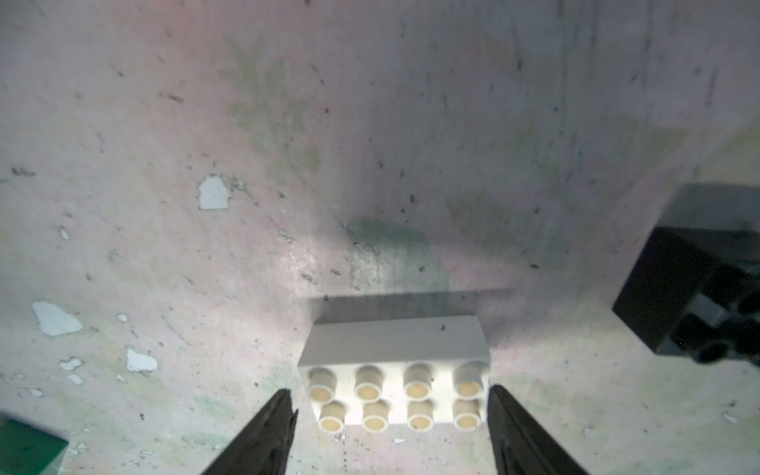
If a zoomed-in crop is centered on the white oblong lego brick at pixel (395, 370) and I want it on the black brick at pixel (691, 279) instead, which way do I slide the crop, left or right?

right

When the black brick at pixel (691, 279) is dragged toward the photo's centre, which side of it trails, right or left?

right

